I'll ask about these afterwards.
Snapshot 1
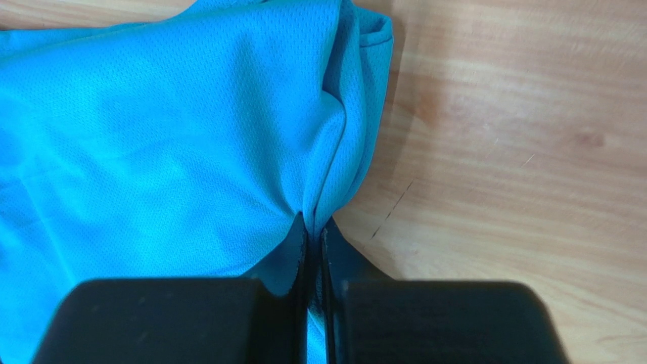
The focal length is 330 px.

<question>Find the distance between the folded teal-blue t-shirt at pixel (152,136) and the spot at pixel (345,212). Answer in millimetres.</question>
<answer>Somewhere around 93 millimeters.</answer>
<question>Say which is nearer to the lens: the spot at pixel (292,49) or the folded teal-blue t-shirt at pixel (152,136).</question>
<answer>Going with the spot at pixel (292,49).</answer>
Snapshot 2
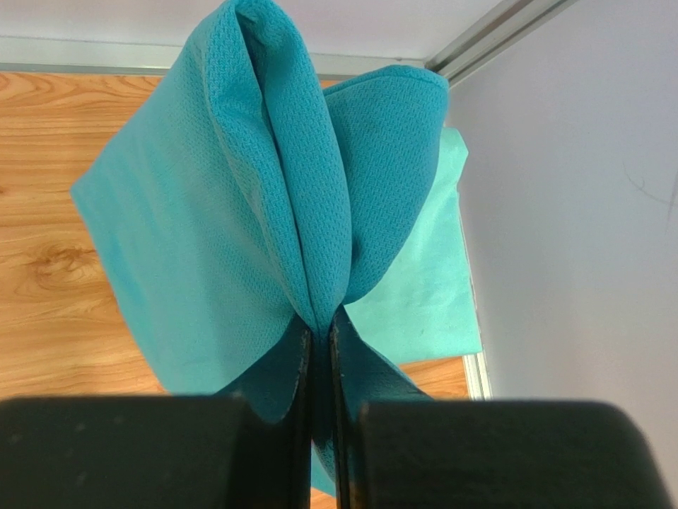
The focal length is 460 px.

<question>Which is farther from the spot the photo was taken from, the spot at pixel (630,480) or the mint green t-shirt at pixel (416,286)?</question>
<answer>The mint green t-shirt at pixel (416,286) is deeper.</answer>
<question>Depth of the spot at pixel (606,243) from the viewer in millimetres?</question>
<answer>It's 407 millimeters away.</answer>
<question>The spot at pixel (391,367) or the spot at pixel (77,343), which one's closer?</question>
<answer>The spot at pixel (391,367), it seems.</answer>
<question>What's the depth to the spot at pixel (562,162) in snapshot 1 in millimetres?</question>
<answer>Around 116 millimeters.</answer>
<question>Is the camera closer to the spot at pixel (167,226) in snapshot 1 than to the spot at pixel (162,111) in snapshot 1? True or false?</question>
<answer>false</answer>
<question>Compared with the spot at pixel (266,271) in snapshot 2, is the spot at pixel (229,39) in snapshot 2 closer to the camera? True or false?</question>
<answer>true</answer>
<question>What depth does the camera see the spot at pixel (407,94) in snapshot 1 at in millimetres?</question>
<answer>Depth: 121 millimeters.</answer>
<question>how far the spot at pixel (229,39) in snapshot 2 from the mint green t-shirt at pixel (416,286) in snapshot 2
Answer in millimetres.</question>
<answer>Best guess: 316 millimeters.</answer>
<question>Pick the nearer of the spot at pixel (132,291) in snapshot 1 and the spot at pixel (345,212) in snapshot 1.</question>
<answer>The spot at pixel (132,291) in snapshot 1 sits closer.</answer>
